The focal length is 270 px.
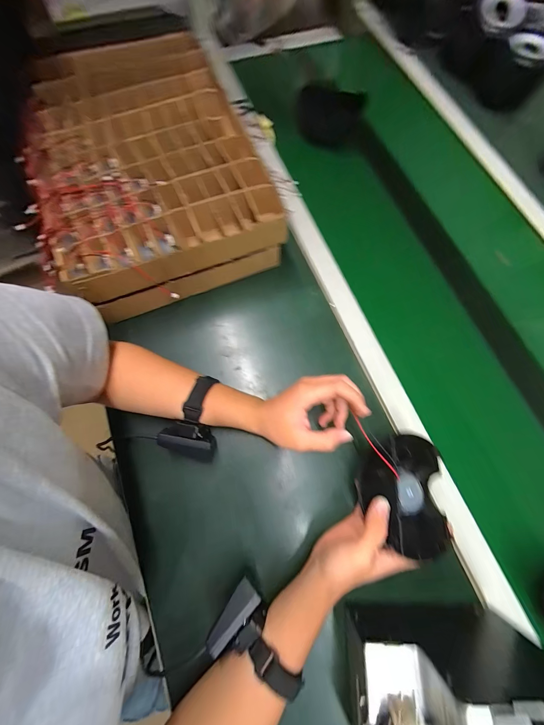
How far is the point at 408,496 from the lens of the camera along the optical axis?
1.058 ft

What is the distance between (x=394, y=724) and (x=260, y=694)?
5.01 inches

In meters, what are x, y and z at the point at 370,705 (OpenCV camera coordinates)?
(0.098, 0.339, 0.267)

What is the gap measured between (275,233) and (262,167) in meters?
0.10

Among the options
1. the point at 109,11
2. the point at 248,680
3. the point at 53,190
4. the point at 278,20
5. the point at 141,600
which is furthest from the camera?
the point at 278,20

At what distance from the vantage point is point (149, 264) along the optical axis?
354mm

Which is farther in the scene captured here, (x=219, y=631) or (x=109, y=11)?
(x=109, y=11)

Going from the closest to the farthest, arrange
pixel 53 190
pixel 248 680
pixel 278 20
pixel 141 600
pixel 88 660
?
pixel 88 660
pixel 248 680
pixel 141 600
pixel 53 190
pixel 278 20

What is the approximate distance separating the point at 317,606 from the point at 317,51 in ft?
3.96

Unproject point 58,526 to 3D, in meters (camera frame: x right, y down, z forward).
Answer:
(-0.159, 0.122, 0.201)

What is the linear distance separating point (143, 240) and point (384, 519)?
45.5cm

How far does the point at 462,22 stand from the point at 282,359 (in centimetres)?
91.8

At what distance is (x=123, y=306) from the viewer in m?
0.41

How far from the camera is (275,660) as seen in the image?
0.911ft

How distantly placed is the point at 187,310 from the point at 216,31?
934 millimetres

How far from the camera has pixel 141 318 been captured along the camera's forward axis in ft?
1.47

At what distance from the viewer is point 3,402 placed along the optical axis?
175 mm

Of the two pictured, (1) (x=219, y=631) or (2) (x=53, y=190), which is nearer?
(1) (x=219, y=631)

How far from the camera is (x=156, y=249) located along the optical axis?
36.9 centimetres

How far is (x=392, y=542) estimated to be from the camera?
28.1 centimetres

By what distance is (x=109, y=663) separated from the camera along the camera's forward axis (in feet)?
0.67

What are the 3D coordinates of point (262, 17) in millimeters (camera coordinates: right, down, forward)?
(-25, -923, 723)
